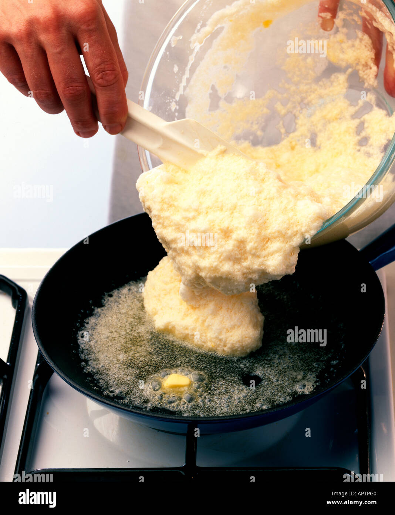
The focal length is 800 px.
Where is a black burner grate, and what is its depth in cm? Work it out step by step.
Position in the image: (189, 452)
Edges: (20, 447), (367, 458)
Span in pixels = √((367 - 20)² + (458 - 447)²) = 347 px
Physical span ≈ 23.4 cm
Distance from the camera = focal length × physical span / span in pixels = 800 × 23.4 / 347 = 53.9 cm
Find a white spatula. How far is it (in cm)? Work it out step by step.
Position in the image: (169, 137)
Edges: (95, 110), (245, 155)
Span in pixels = √((245 - 95)² + (155 - 110)²) = 157 px
Physical span ≈ 11.2 cm
Distance from the camera = focal length × physical span / span in pixels = 800 × 11.2 / 157 = 57.1 cm
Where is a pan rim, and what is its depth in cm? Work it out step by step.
Position in the image: (175, 417)
Edges: (36, 342), (337, 385)
Span in pixels = √((337 - 36)² + (385 - 342)²) = 304 px
Physical span ≈ 19.9 cm
Distance from the camera = focal length × physical span / span in pixels = 800 × 19.9 / 304 = 52.4 cm
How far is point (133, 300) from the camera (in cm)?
67.4
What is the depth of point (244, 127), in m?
0.679
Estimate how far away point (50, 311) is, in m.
0.621
